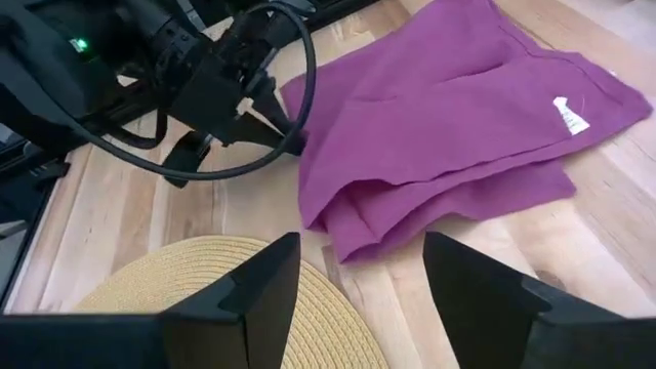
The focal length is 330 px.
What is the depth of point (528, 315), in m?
0.058
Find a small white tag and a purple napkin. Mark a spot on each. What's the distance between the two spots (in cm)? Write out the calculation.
Small white tag: pixel (577, 124), depth ≈ 25.0 cm
Purple napkin: pixel (441, 129), depth ≈ 28.4 cm
Gap in the image plane ≈ 9.3 cm
Depth gap = 28.4 − 25.0 = 3.4 cm
Straight-line distance = √(gap in the image plane² + depth gap²) = √(9.3² + 3.4²) = 9.9 cm
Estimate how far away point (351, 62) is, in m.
0.375
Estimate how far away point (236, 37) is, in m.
0.251
